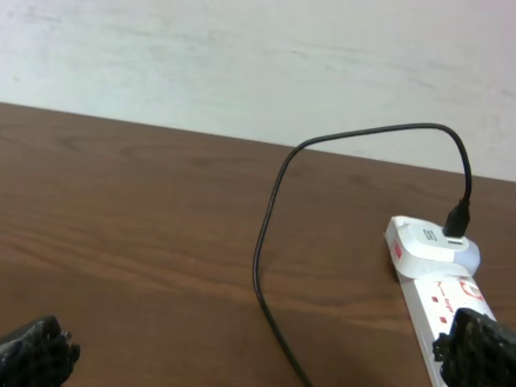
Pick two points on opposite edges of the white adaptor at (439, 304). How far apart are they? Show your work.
Real size ≈ 6.4 cm
Opposite edges: (410, 314), (480, 292)
Size in the image = sqrt((480 - 410)^2 + (314 - 292)^2) = 73 px
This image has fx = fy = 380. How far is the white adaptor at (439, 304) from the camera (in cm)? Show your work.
Depth = focal length * real size / size in the image = 380 * 6.4 / 73 = 33.3 cm
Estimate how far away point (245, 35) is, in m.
0.541
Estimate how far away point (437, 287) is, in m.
0.325
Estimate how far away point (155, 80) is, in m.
0.593
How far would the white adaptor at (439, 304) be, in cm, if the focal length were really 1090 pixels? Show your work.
Depth = focal length * real size / size in the image = 1090 * 6.4 / 73 = 95.6 cm
